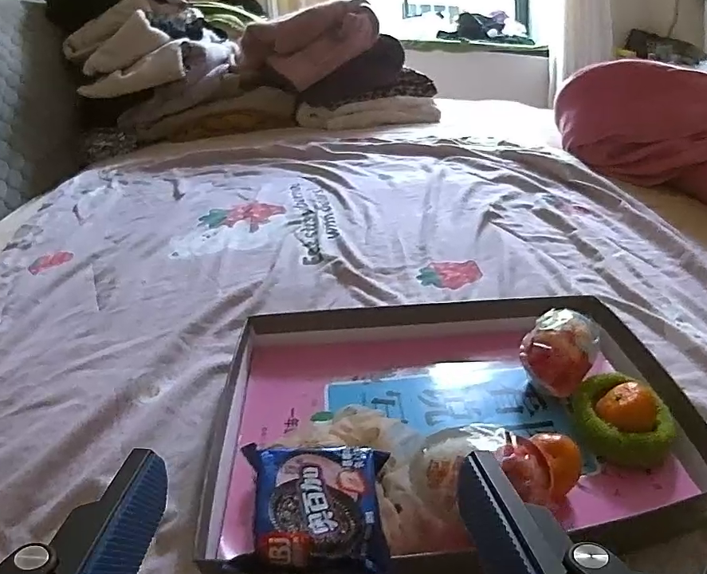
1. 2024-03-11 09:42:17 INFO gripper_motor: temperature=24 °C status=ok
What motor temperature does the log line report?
24 °C
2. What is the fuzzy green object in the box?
It is a fuzzy green ring with a small orange fruit sitting in it.
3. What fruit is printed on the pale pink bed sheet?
Strawberries
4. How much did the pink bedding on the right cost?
The photo can't show that.
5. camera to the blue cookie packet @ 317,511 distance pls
It's roughly 18.5cm from the lens.
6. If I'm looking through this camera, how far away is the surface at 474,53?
Its depth is about 267.0cm.
